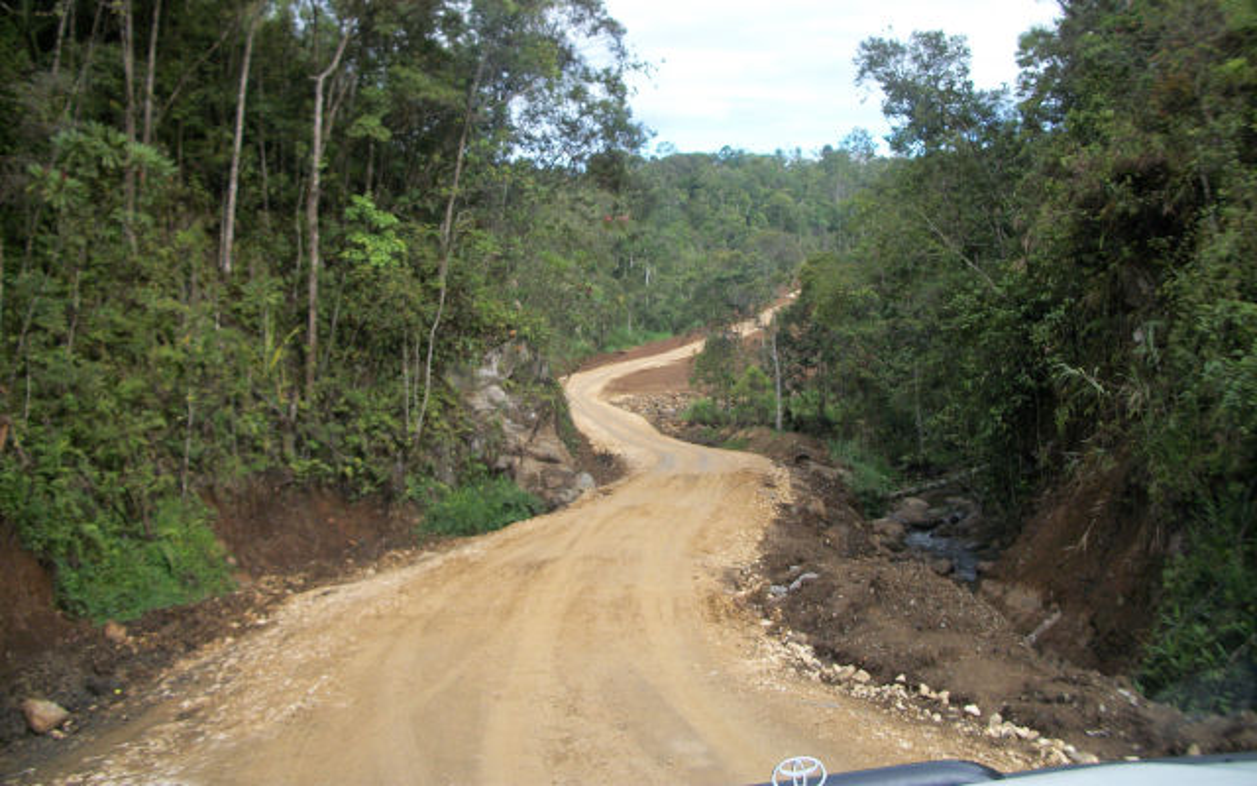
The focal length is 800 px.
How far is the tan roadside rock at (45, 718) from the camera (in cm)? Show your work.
Edges: (23, 715), (70, 715)
Real span ~ 34.7 cm
Span in the image = 70 - 23 = 47 px
Depth = focal length * real span / span in the image = 800 * 34.7 / 47 = 590.6 cm
